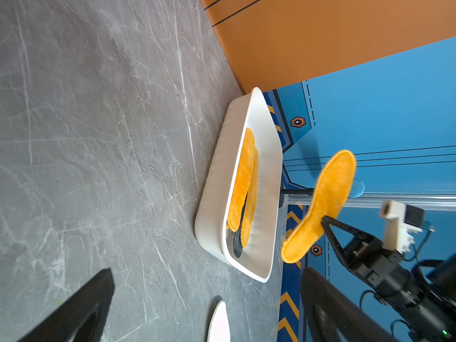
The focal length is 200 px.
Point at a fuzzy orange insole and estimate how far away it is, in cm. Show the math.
Location: (335, 179)
Edges: (292, 263), (351, 152)
Apparent span = √((351 - 292)² + (263 - 152)²) = 126 px
Actual span ≈ 22.2 cm
Distance from the camera = focal length · actual span / apparent span = 200 · 22.2 / 126 = 35.2 cm
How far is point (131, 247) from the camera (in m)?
0.239
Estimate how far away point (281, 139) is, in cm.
68.8
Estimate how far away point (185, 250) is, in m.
0.315
